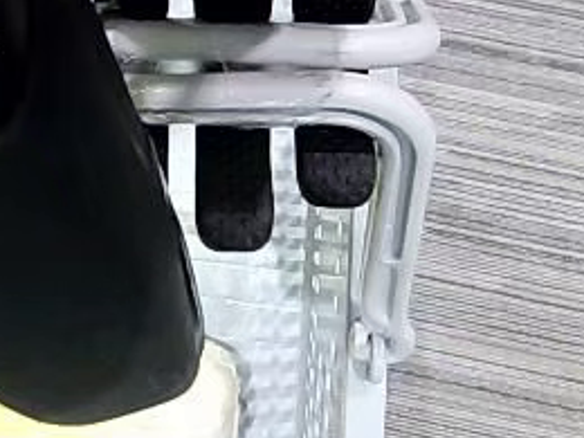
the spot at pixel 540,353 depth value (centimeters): 68.3
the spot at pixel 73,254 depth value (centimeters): 6.9
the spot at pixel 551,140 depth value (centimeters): 76.1
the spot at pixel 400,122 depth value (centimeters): 12.2
